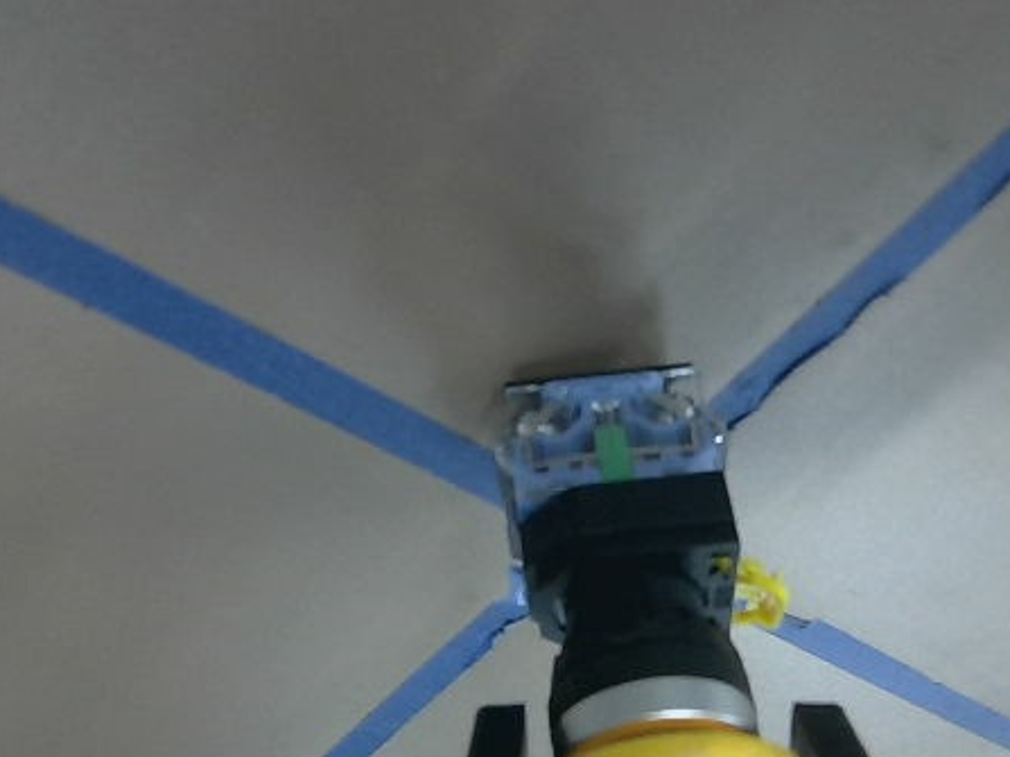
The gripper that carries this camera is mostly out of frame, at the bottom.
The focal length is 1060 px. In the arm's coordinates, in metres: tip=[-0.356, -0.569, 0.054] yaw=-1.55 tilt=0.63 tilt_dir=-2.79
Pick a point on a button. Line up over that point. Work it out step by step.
Button: at (638, 570)
Going straight down, the gripper lands at: (661, 754)
Offset right in the picture ≈ 0.000 m
Offset up in the picture ≈ 0.028 m
Picture right, in the arm's axes = (cos(yaw), sin(yaw)) = (cos(-1.55), sin(-1.55)) = (0.021, -1.000)
Picture up, in the arm's axes = (-sin(yaw), cos(yaw)) = (1.000, 0.021)
Move = offset right * picture right + offset up * picture up = 0.000 * (0.021, -1.000) + 0.028 * (1.000, 0.021) = (0.028, 0.001) m
New position = tip + move = (-0.356, -0.569) + (0.028, 0.001) = (-0.328, -0.568) m
Length of the move = sqrt(0.028^2 + 0.001^2) = 0.028 m
Lined up before moving (within 0.02 m)? 0.028 >= 0.02, so no
